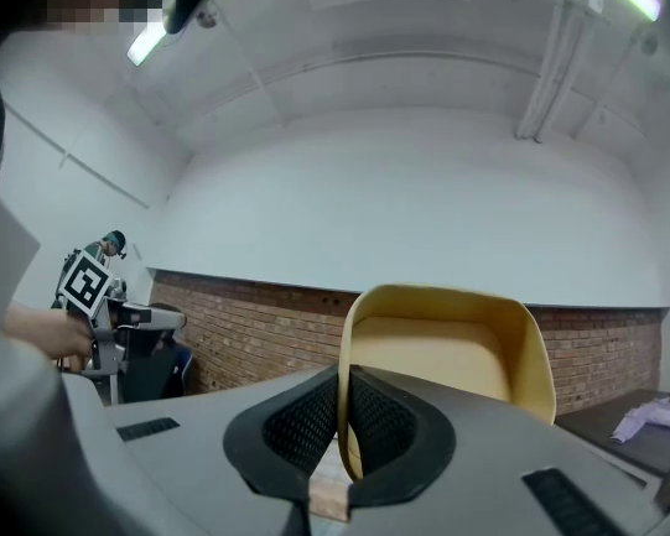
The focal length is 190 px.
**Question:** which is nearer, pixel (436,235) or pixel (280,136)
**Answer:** Pixel (436,235), I think.

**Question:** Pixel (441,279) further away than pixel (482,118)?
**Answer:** no

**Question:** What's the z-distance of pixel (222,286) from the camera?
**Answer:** I'd say 145 cm.

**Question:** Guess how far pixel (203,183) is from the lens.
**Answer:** The camera is 181 cm from pixel (203,183).

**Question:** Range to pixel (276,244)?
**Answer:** The camera is 122 cm from pixel (276,244).

